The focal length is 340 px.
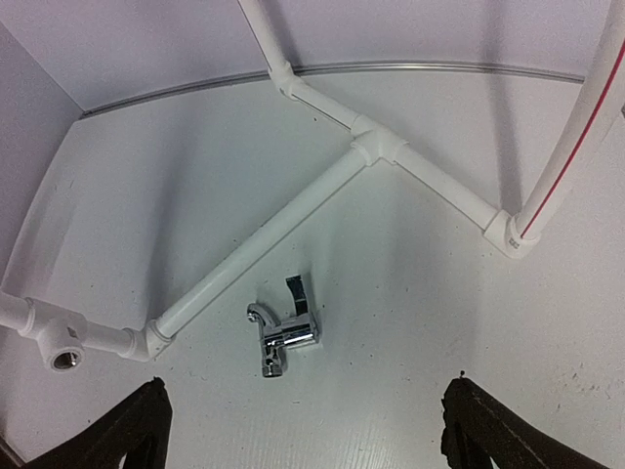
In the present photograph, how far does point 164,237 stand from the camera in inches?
16.57

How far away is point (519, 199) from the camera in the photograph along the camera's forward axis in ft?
1.042

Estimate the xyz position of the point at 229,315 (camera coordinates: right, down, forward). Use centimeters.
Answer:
(-8.3, 8.7, 35.2)

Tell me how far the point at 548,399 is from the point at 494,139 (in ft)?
0.975

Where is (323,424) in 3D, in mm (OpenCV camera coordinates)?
(17, 176, 279)

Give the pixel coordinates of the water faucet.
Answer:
(283,330)

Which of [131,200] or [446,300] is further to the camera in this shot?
[131,200]

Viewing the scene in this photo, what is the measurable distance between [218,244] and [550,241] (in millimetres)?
376

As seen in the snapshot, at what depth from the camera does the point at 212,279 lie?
1.131ft

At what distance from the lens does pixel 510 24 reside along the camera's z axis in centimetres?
35.6

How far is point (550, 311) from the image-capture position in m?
0.263

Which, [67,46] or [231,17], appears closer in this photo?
[231,17]

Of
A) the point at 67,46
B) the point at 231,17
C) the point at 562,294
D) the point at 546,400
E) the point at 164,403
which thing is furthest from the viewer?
the point at 67,46

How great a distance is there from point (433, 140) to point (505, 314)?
218 mm

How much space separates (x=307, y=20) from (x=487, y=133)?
0.304m

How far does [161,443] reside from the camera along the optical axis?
86 millimetres

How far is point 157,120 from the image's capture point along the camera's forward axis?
54.4 cm

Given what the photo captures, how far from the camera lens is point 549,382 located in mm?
237
